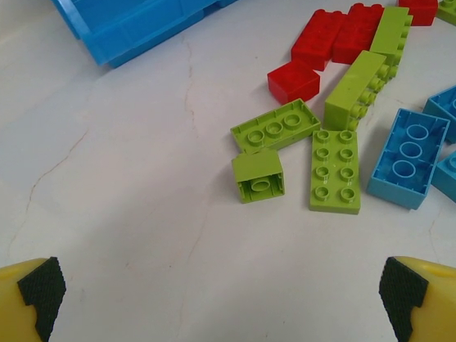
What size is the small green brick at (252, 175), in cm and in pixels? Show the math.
True size ≈ 3.0 cm
Edges: (236, 179), (281, 170)
Apparent size = √((281 − 236)² + (179 − 170)²) = 46 px
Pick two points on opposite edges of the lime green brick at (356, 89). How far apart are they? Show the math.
True size ≈ 6.9 cm
Edges: (331, 129), (379, 54)
Apparent size = √((379 − 331)² + (129 − 54)²) = 89 px
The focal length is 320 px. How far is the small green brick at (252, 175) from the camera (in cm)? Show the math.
Distance = focal length × true size / apparent size = 320 × 3.0 / 46 = 20.9 cm
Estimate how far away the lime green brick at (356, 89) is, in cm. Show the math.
Distance = focal length × true size / apparent size = 320 × 6.9 / 89 = 24.8 cm
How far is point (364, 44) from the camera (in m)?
0.276
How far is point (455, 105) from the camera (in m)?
0.223
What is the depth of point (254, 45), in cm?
33.7
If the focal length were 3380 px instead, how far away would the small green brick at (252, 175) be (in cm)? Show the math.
Distance = focal length × true size / apparent size = 3380 × 3.0 / 46 = 220.4 cm
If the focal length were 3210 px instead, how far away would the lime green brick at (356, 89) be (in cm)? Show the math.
Distance = focal length × true size / apparent size = 3210 × 6.9 / 89 = 248.9 cm
